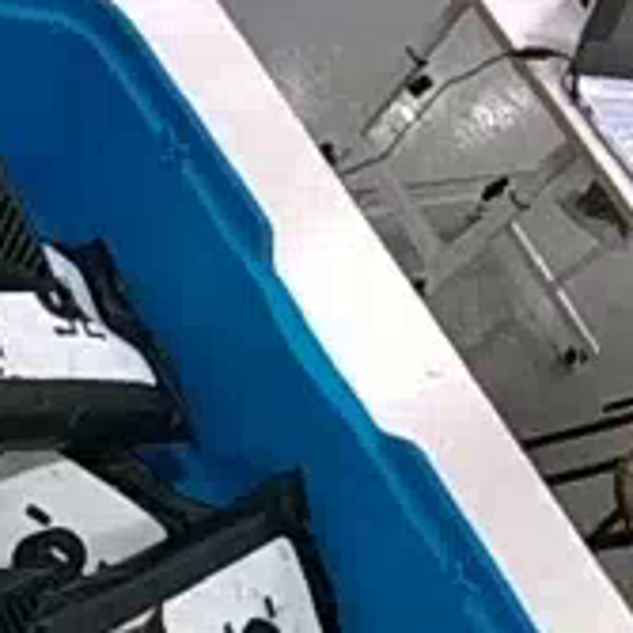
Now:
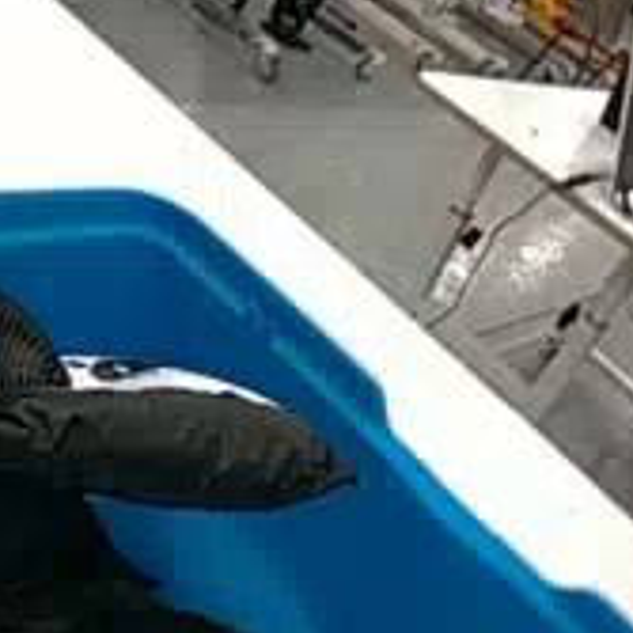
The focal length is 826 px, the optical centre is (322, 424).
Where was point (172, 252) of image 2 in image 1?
[100, 50]
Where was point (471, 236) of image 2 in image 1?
[420, 84]
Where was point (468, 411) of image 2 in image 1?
[360, 263]
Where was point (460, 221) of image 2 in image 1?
[413, 65]
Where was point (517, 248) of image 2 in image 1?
[469, 104]
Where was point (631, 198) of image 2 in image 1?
[580, 84]
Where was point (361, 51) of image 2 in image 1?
out of view
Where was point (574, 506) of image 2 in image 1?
[434, 368]
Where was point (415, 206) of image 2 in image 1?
[381, 31]
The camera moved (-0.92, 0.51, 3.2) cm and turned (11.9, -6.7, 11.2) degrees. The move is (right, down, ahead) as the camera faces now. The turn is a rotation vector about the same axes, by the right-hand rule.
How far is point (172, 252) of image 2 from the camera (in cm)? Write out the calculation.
Same point in image 1: (100, 50)
Lens distortion: small
Corrected for the turn = (100, 50) rotated by (-11.9, 6.7, -11.2) degrees = (165, 283)
Parallax in y = 283 - 252 = 31 px
Pixels from centre = 283 - 424 = -141 px
Depth = (focal length · move down - pixels from centre · move ahead) / parallax = (826 · 0.51 - (-141) · 3.2) / 31 = (421.26 - (-451.2)) / 31 = 872.46 / 31 = 28.1 cm
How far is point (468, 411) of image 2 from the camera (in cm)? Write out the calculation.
Same point in image 1: (360, 263)
Lens distortion: small
Corrected for the turn = (360, 263) rotated by (-11.9, 6.7, -11.2) degrees = (441, 421)
Parallax in x = 441 - 468 = -27 px
Pixels from centre = 441 - 322 = 119 px
Depth = (focal length · move right - pixels from centre · move ahead) / parallax = (826 · (-0.92) - 119 · 3.2) / (-27) = (-759.92 - 380.8) / (-27) = -1140.72 / (-27) = 42.2 cm
